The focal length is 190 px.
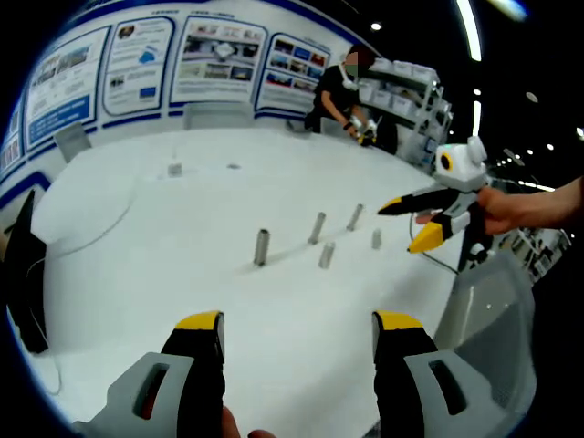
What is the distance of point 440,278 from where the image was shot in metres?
0.32

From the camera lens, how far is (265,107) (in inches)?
82.40

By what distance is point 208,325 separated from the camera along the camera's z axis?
0.08 m

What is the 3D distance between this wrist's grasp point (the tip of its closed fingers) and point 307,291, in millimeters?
135

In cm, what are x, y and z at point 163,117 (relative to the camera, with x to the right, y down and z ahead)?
(-135.0, -109.2, 143.0)

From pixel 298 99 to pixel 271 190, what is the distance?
243.8cm

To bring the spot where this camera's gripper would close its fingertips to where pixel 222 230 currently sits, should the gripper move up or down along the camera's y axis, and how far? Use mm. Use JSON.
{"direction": "up", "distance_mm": 47}

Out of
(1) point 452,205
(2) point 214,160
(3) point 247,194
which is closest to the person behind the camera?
(1) point 452,205

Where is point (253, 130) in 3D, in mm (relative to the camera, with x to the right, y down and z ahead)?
(-239, -528, 999)

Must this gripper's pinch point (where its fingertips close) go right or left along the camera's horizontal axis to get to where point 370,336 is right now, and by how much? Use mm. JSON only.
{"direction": "right", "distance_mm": 93}

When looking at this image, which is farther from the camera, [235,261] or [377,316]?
[235,261]

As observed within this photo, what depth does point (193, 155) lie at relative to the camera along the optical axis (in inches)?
21.09

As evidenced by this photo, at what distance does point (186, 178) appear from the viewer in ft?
1.35

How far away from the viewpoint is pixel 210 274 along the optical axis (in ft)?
0.76

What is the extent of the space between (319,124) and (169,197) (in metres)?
1.40

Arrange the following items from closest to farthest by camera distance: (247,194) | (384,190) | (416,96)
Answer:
(247,194) → (384,190) → (416,96)

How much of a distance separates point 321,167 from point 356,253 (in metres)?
0.43

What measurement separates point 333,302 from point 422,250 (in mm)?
132

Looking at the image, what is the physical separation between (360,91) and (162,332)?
3134mm

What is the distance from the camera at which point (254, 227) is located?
326mm

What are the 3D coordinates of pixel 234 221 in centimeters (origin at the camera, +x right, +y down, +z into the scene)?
(-10.5, -0.4, 32.8)

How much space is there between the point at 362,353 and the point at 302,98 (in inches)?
111.08

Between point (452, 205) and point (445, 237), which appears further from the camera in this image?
point (452, 205)

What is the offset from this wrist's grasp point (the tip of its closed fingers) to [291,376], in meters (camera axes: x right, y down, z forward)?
(-0.007, 0.096, 0.036)

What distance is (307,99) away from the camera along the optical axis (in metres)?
2.33

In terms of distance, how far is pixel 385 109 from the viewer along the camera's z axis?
194.9cm

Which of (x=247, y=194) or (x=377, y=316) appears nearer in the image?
(x=377, y=316)
